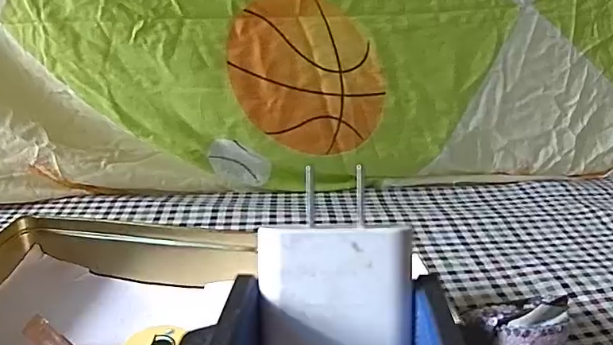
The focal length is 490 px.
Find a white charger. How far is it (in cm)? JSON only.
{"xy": [334, 313], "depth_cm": 10.9}
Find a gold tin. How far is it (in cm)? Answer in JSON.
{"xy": [94, 238], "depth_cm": 31.1}
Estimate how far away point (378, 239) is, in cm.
11.0
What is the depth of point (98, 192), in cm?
47.4
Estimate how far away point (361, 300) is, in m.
0.11
